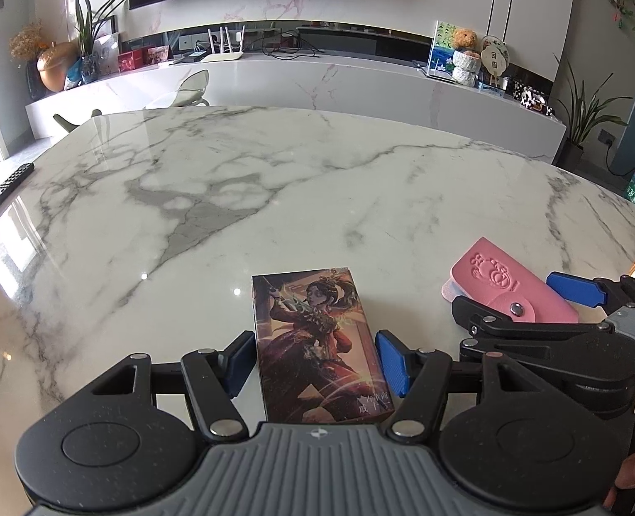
Input: Check if pixel (447, 363) is closer to camera than the card box.
Output: Yep
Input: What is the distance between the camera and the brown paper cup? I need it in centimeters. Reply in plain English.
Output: I can't answer that: there isn't a brown paper cup in the photo.
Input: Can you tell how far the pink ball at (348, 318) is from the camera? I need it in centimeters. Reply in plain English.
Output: There isn't a pink ball in this view.
Input: Point to the marble table.
Output: (275, 186)
